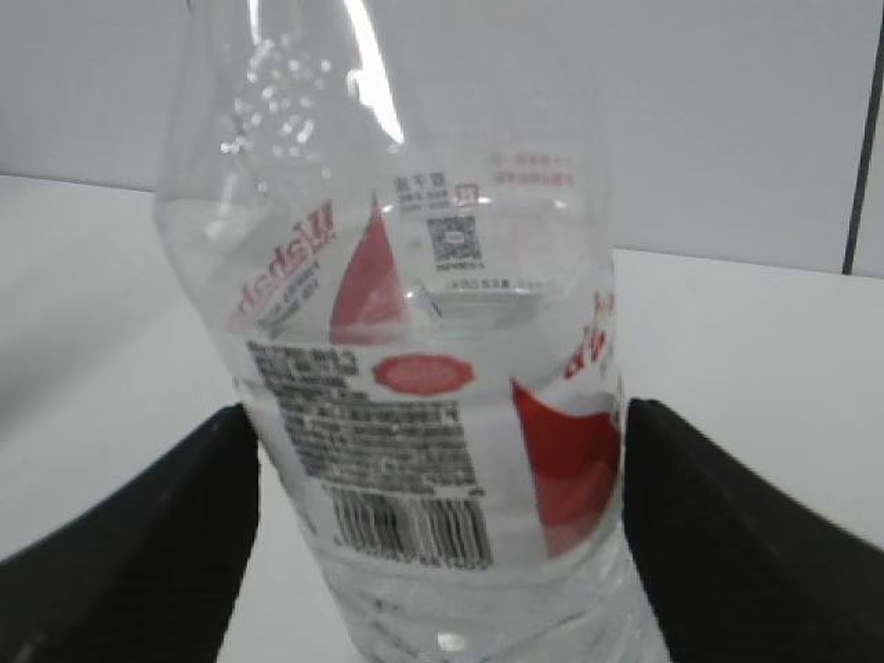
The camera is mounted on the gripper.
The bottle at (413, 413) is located 1.0 in from the end effector's fingertips.
